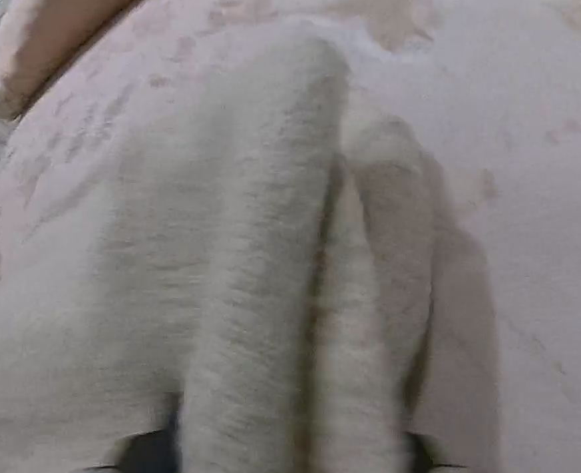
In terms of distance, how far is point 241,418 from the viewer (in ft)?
0.261

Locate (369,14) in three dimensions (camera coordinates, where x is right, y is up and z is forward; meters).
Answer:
(0.042, 0.119, 0.192)

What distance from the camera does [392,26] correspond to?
0.583ft

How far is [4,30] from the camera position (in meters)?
0.591

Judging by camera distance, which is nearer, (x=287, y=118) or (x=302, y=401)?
(x=302, y=401)

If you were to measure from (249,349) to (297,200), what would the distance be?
39mm

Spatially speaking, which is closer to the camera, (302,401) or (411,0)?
(302,401)

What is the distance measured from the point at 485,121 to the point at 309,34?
0.408 ft

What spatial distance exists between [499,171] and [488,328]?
5.2cm

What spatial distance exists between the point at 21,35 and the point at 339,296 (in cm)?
78.5

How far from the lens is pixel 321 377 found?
0.086m

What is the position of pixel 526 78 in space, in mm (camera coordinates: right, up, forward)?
(87, 62, 127)

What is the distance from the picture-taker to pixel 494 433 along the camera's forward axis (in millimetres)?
81

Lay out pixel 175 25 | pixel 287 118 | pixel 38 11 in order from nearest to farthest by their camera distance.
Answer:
pixel 287 118 < pixel 175 25 < pixel 38 11

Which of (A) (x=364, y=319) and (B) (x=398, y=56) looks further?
(B) (x=398, y=56)

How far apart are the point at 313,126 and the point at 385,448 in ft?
0.274

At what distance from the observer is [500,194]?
111mm

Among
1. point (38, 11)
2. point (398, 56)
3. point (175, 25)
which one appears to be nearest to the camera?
point (398, 56)

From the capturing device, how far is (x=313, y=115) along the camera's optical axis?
112mm

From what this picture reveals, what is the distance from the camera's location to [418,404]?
3.72 inches

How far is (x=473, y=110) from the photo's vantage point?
13.4cm

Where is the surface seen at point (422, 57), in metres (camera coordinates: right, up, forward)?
(0.057, 0.078, 0.158)

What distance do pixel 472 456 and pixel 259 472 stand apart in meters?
0.051
